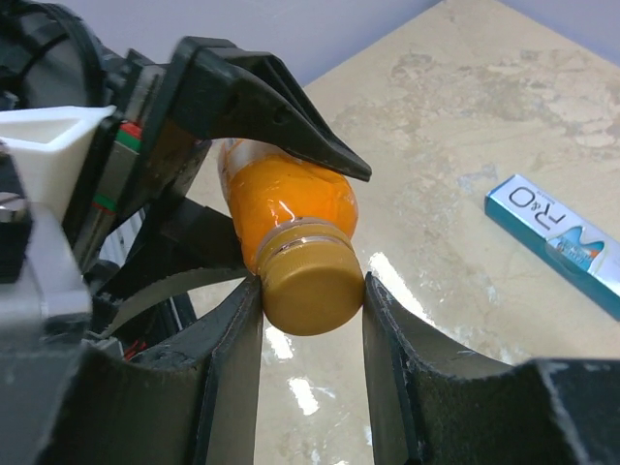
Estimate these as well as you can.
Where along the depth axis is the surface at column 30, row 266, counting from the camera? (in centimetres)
about 7.6 centimeters
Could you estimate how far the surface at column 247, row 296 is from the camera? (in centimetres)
about 11.9 centimeters
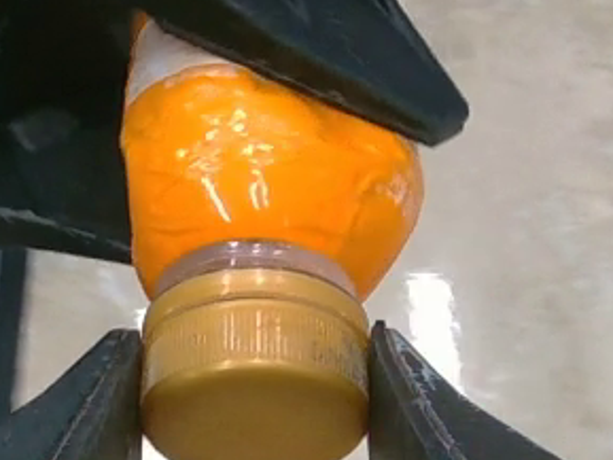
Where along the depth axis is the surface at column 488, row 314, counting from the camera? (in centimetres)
about 51.9 centimeters
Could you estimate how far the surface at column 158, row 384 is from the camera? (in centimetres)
about 12.8 centimeters
